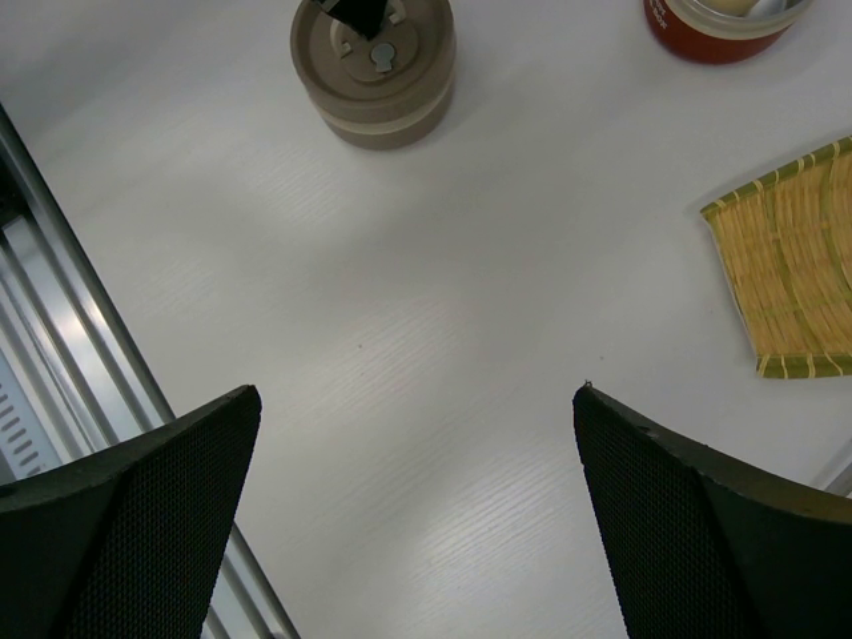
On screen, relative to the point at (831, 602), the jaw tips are higher.
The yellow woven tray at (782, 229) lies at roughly 37.0 cm from the camera.
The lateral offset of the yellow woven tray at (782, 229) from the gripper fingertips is 26.0 cm right.
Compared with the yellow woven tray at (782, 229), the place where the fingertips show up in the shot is lower.
